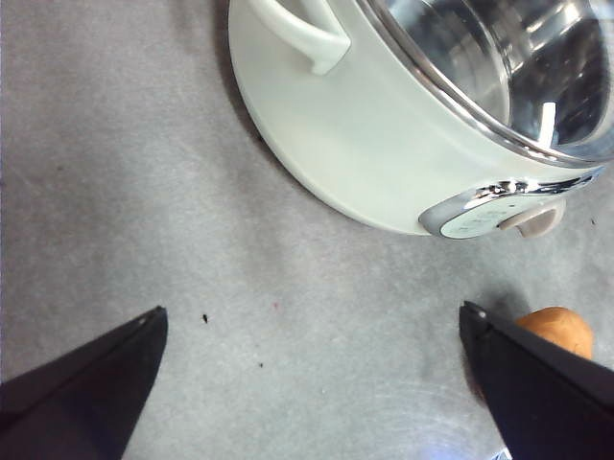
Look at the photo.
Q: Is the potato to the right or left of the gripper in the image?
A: right
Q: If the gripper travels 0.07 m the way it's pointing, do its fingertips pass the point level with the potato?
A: no
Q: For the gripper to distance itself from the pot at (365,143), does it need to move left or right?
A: left
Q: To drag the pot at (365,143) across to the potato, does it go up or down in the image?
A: down
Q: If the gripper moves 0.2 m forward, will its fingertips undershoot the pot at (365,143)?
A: no
